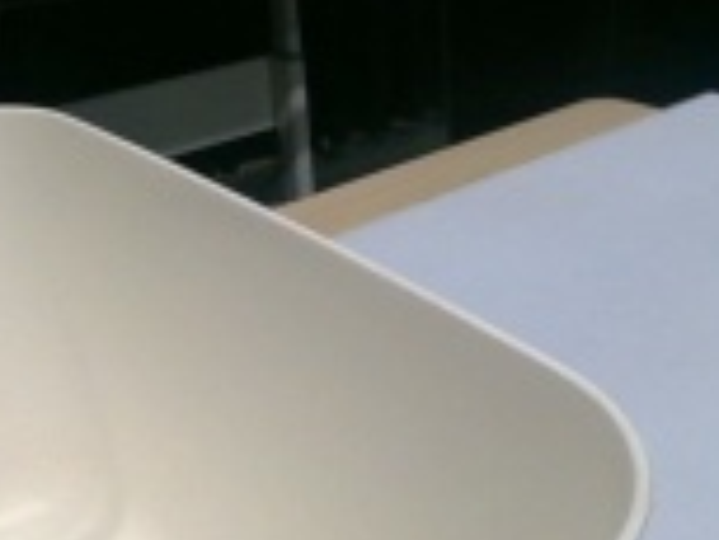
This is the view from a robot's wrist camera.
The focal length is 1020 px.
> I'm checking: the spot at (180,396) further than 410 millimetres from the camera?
no
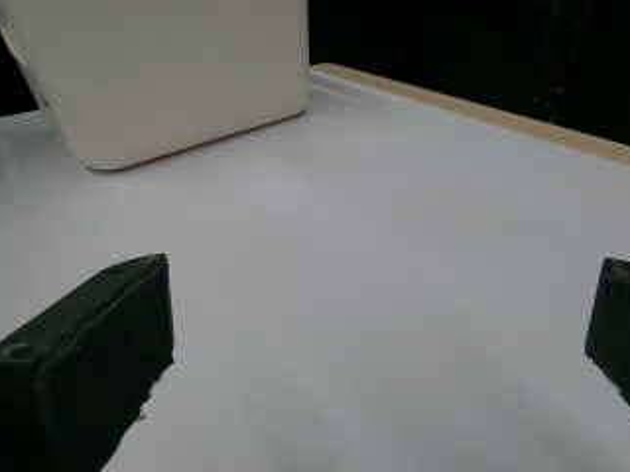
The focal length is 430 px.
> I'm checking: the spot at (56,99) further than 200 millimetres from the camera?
yes
